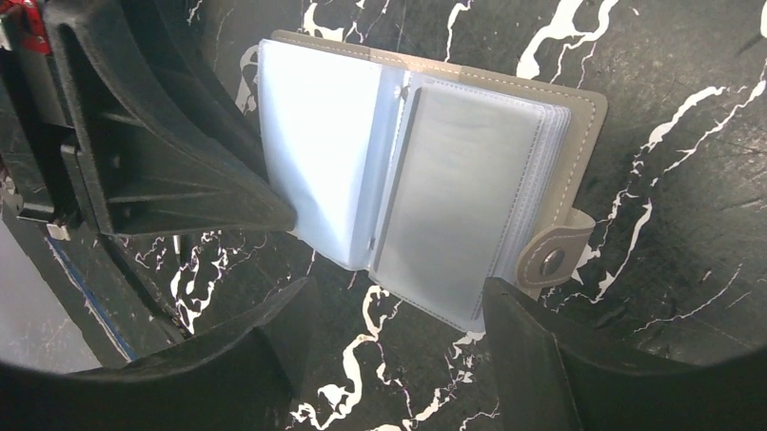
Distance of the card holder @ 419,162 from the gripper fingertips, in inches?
2.0 in
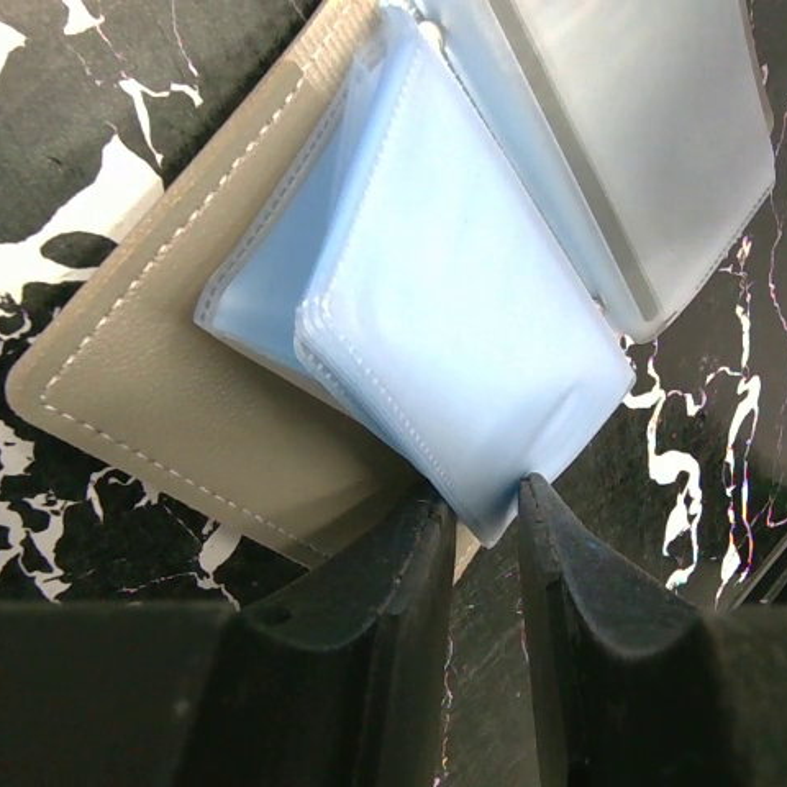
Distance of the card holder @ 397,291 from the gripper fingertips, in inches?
2.3 in
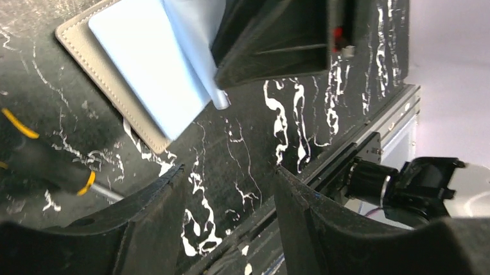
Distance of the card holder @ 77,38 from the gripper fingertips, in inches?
4.9 in
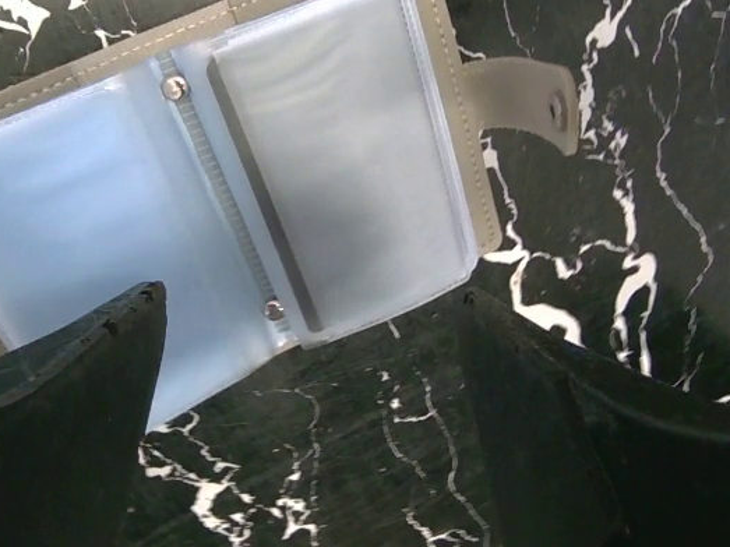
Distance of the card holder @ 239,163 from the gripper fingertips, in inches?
1.6 in
